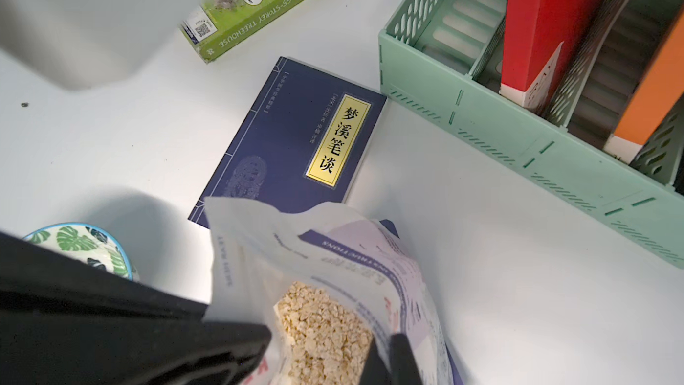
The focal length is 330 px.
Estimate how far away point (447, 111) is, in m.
0.321
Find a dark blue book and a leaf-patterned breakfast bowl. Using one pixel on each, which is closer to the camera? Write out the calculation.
Dark blue book: at (290, 161), depth ≈ 33.6 cm
Leaf-patterned breakfast bowl: at (85, 242), depth ≈ 27.7 cm
Compare the depths: 27.7 < 33.6
Closer: leaf-patterned breakfast bowl
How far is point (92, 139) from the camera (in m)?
0.349
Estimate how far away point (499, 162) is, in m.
0.341
